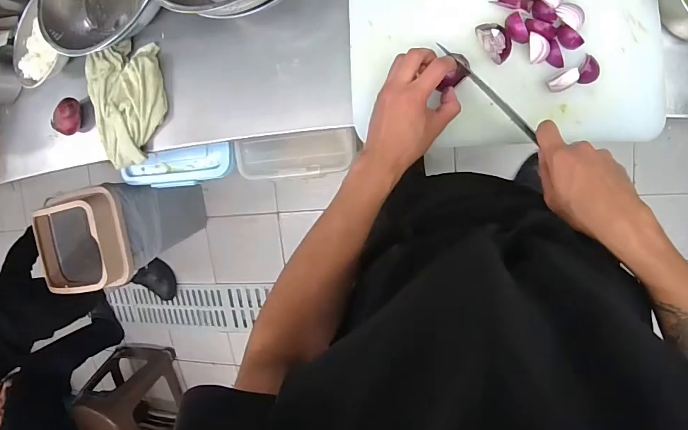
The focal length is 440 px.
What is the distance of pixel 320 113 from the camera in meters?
0.55

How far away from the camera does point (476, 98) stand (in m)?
0.49

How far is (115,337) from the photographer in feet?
6.07

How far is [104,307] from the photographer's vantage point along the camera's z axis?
5.935 feet

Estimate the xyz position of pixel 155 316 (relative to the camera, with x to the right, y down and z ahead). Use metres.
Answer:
(-0.841, 0.423, 1.756)

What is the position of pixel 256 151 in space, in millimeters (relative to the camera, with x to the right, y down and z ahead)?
(-204, -142, 981)

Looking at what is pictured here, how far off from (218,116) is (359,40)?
22.3 centimetres

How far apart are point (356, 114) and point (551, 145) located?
0.772 ft

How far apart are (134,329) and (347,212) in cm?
177.1

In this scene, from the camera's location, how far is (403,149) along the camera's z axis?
0.43m

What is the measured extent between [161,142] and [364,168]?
351mm

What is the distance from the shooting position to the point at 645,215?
0.31 meters

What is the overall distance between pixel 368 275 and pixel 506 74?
27.7cm

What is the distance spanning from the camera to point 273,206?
1.50 meters

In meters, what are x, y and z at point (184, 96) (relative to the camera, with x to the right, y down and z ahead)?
(-0.238, -0.168, 0.592)

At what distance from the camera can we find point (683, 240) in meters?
1.18

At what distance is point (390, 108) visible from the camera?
43.2cm
